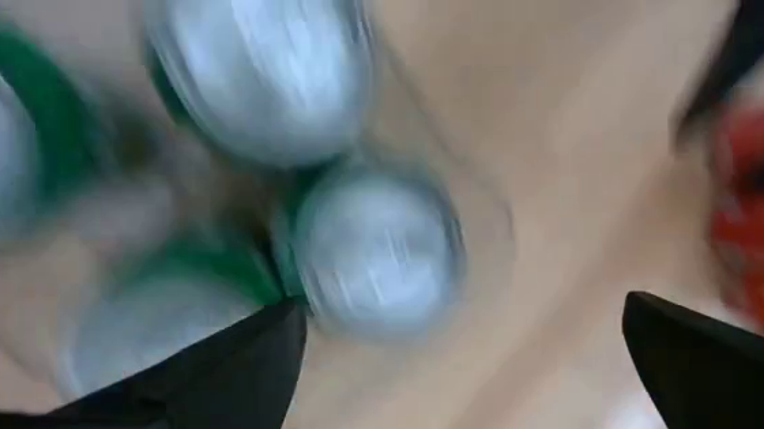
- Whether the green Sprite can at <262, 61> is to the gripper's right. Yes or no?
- no
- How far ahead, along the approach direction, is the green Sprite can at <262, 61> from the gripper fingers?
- around 3.2 cm
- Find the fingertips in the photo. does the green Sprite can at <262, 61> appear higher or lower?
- higher
